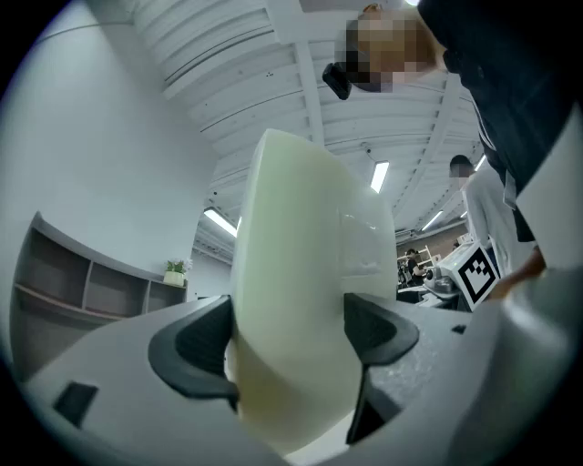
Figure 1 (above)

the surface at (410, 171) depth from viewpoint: 7 ft
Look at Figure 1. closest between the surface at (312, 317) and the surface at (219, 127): The surface at (312, 317)
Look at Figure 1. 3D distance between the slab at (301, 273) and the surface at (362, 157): 8 ft
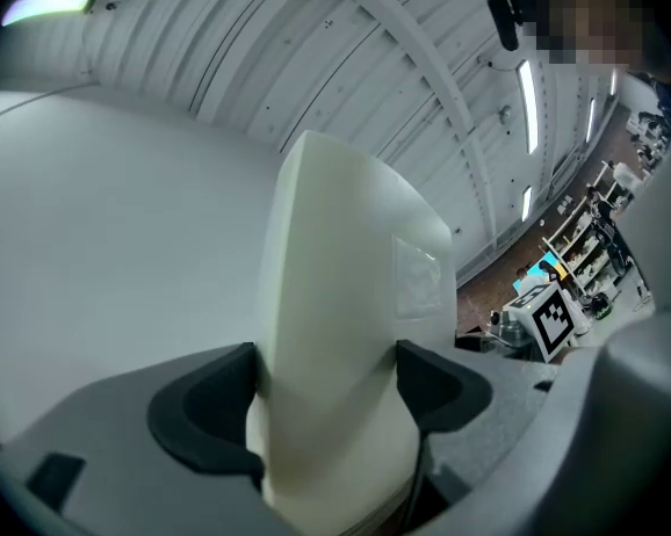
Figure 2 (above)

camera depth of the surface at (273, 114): 3 ft
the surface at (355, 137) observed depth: 4 ft
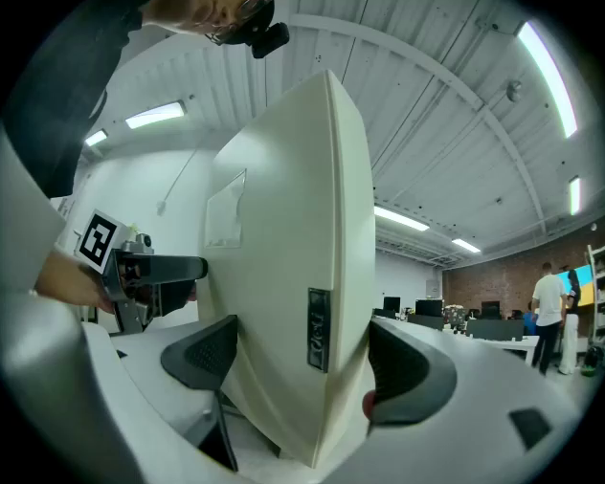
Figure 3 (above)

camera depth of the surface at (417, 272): 15 ft
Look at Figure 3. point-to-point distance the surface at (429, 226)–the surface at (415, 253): 10 ft
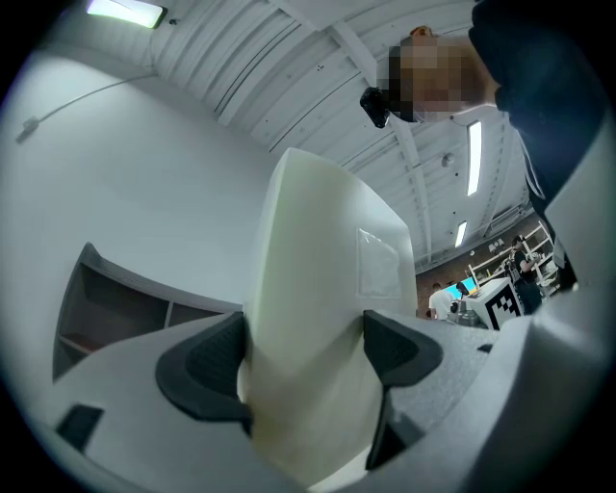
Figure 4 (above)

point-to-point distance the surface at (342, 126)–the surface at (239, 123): 3 ft
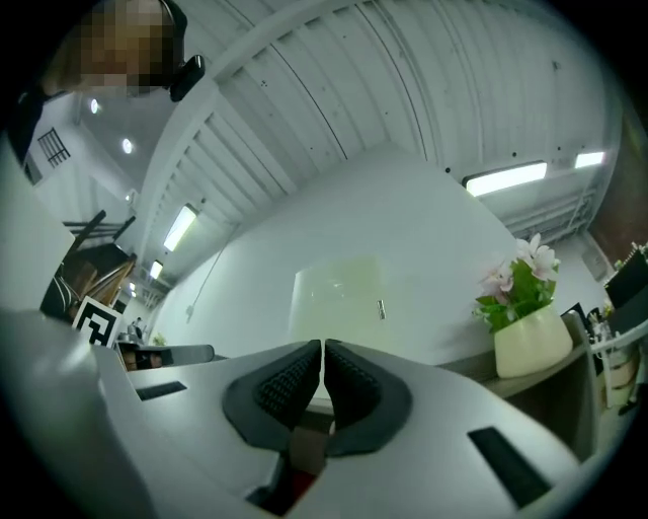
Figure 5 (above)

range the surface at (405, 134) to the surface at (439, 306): 5 ft
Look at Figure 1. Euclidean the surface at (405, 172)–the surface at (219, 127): 10 ft
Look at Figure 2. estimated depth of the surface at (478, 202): 8 ft
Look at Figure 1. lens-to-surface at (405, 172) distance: 7 ft
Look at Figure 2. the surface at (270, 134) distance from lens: 3 ft
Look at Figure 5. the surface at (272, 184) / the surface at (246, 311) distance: 4 ft
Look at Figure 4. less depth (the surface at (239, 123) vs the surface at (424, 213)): The surface at (239, 123)
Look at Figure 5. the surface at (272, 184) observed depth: 5 ft
